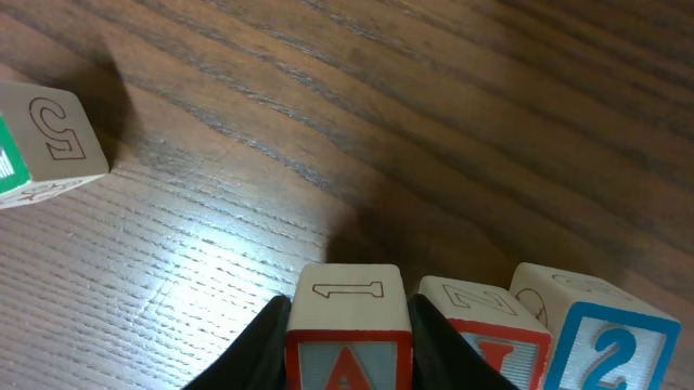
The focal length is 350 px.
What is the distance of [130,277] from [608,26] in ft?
0.594

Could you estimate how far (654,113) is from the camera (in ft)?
0.372

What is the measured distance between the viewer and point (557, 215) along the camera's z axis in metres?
0.118

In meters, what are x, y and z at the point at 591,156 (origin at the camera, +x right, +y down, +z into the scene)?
(0.082, -0.012, 0.116)

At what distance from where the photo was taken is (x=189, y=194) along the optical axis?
0.395 ft

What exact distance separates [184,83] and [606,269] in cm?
15.6

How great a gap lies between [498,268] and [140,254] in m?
0.125

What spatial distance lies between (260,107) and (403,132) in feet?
0.157

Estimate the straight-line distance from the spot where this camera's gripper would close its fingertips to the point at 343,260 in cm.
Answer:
3.0

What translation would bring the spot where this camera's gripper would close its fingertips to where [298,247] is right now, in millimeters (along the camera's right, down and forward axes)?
(-15, -16, 27)

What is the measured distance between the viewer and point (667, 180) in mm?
116

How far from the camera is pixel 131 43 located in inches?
4.51

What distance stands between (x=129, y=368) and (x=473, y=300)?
0.125 meters

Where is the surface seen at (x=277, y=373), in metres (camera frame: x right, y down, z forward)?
(-0.014, 0.038, 0.075)

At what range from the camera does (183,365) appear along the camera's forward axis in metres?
0.129

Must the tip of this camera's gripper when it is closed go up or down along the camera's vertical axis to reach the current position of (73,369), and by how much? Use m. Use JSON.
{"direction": "down", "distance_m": 0.031}

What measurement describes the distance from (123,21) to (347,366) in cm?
12.5

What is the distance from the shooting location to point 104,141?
4.68 inches

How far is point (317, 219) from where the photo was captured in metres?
0.121

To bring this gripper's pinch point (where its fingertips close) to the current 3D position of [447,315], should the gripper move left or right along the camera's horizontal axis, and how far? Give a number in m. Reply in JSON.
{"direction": "right", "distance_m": 0.027}

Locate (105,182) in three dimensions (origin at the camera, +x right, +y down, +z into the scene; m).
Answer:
(-0.082, -0.004, 0.121)

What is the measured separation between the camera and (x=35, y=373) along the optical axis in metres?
0.130
